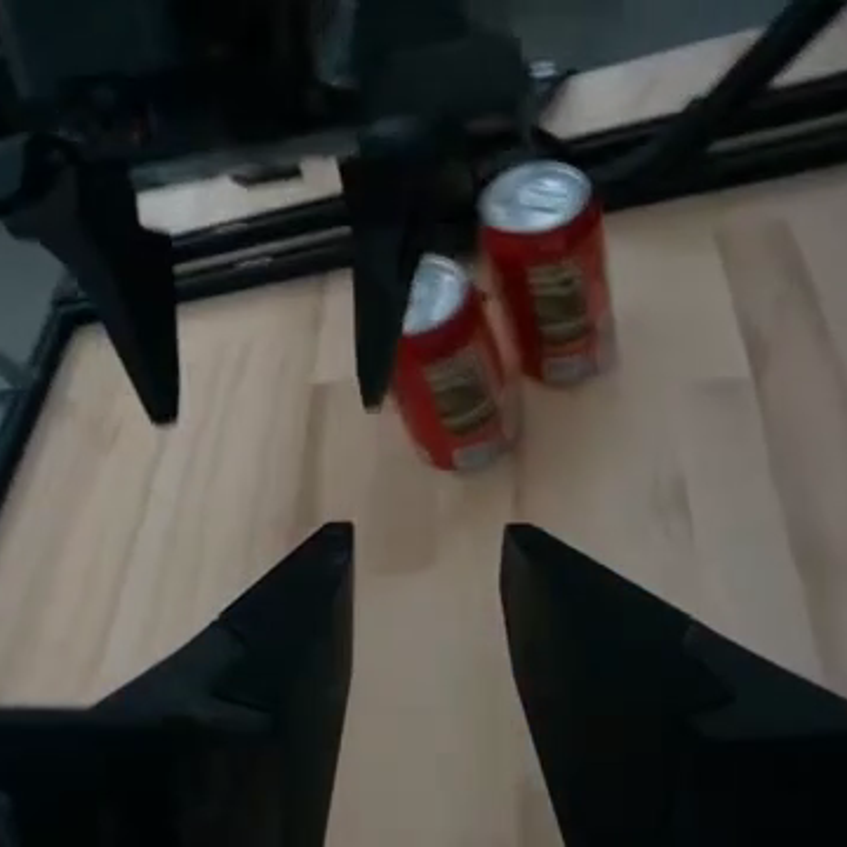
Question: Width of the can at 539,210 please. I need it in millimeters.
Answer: 55mm

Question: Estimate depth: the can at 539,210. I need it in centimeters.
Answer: 38.5cm

